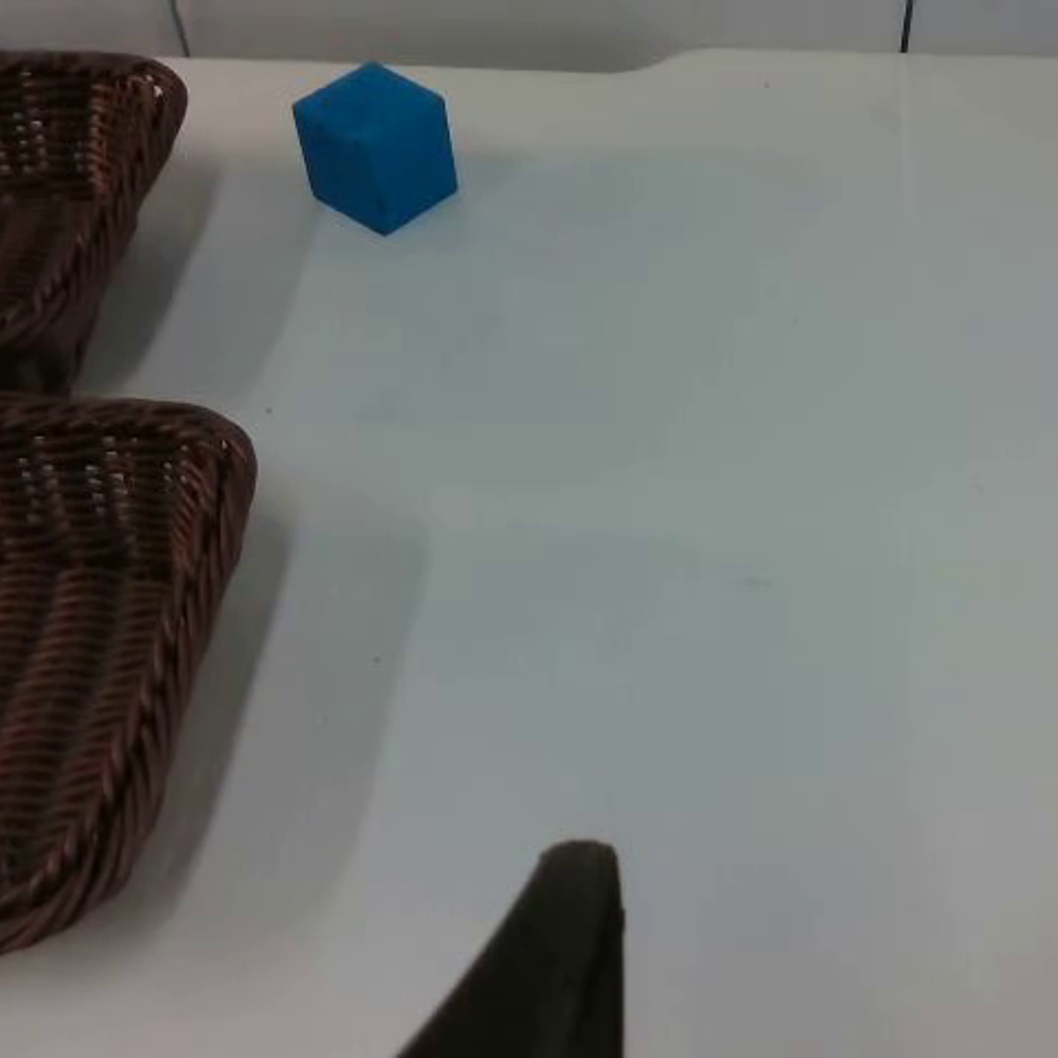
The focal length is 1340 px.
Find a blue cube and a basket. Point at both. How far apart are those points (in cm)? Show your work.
Blue cube: at (371, 131), depth ~ 59.4 cm
Basket: at (113, 501), depth ~ 47.1 cm
Gap in the image plane ~ 18.0 cm
Depth gap = 59.4 - 47.1 = 12.3 cm
Total distance = sqrt(gap in the image plane**2 + depth gap**2) = sqrt(18.0**2 + 12.3**2) = 21.8 cm
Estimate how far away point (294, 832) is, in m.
0.429
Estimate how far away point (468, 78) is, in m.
0.715
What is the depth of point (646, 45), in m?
0.739
